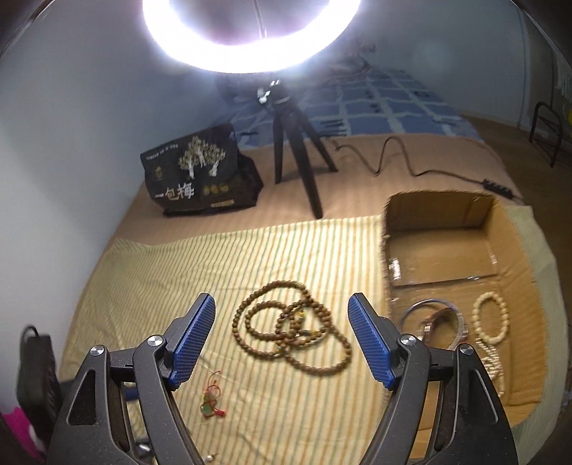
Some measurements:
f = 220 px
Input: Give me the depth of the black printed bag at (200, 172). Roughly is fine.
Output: Around 361 mm.
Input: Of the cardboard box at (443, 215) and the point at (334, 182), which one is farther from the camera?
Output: the point at (334, 182)
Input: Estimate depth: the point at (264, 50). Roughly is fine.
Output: Depth: 190 mm.
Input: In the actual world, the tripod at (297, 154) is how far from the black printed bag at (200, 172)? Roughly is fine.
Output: Roughly 179 mm in a straight line.
